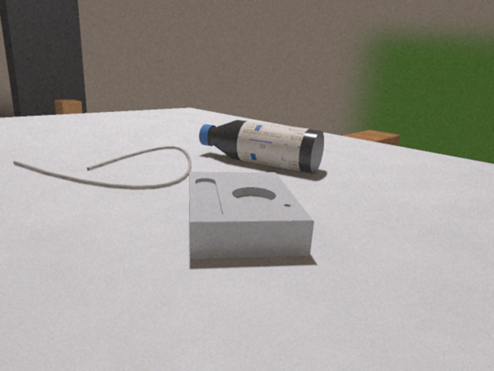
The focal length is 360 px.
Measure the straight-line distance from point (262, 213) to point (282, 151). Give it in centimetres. 20.0
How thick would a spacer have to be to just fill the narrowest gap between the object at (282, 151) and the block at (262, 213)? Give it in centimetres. 8.9
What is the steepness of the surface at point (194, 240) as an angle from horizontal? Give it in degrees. 90
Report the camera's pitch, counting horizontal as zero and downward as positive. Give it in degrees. 18
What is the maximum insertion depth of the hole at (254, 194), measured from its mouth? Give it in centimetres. 0.7
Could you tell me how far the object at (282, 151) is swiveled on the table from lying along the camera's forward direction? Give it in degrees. 64
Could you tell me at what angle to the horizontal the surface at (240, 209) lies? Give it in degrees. 0
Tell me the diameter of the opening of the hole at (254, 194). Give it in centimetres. 3.5
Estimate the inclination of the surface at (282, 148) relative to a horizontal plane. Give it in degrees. 83
